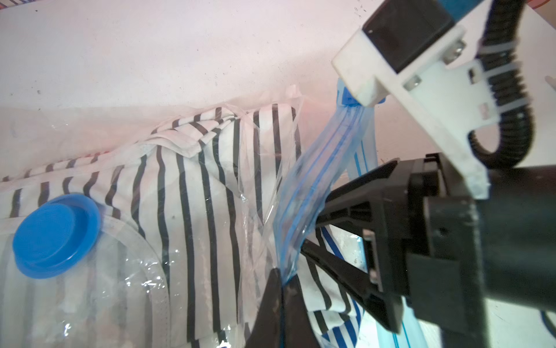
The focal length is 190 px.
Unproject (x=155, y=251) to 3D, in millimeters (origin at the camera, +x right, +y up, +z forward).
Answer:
(-101, -62, 160)

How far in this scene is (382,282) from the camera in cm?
9.5

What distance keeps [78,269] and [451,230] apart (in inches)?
9.03

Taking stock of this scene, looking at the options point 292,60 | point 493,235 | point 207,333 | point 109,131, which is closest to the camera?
point 493,235

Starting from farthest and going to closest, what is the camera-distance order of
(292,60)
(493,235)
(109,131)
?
1. (292,60)
2. (109,131)
3. (493,235)

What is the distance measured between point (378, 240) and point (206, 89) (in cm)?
24.4

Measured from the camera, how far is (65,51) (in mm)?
256

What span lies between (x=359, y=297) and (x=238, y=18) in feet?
1.163

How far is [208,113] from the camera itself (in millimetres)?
210

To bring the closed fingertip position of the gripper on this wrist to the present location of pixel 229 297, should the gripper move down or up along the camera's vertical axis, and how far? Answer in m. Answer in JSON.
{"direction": "down", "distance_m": 0.053}

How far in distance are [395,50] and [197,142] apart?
0.535 ft

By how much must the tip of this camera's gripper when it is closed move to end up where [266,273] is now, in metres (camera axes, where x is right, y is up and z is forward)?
(-0.010, -0.031, 0.070)

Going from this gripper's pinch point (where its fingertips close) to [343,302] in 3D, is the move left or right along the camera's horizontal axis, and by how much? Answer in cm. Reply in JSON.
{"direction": "right", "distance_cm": 5.2}

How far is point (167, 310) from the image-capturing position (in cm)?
15.6

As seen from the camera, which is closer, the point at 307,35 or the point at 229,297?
the point at 229,297

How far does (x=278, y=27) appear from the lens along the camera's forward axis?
0.292 m

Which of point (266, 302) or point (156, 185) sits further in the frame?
point (156, 185)

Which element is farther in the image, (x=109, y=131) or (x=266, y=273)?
(x=109, y=131)

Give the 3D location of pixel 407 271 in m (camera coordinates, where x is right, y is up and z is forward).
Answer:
(0.058, -0.042, 0.086)

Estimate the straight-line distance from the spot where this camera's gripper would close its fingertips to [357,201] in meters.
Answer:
0.057

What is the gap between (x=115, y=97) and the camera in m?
0.237

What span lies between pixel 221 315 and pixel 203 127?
0.161 meters

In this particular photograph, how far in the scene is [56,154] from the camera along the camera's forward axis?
20.9 centimetres

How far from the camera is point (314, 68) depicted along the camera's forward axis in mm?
268

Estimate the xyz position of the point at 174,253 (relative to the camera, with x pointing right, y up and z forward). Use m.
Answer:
(-0.087, -0.064, 0.163)

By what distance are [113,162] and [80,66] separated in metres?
0.177

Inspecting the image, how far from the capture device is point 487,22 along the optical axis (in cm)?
6.7
